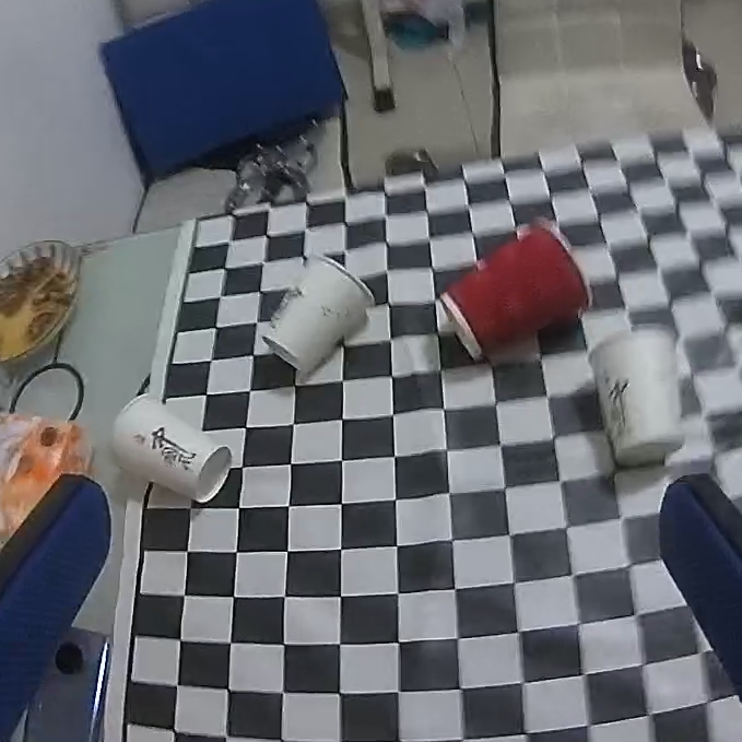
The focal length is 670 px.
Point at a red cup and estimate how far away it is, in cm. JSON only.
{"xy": [530, 286], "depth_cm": 55.5}
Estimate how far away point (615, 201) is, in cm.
68.7
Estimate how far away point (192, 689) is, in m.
0.455
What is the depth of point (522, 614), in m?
0.454
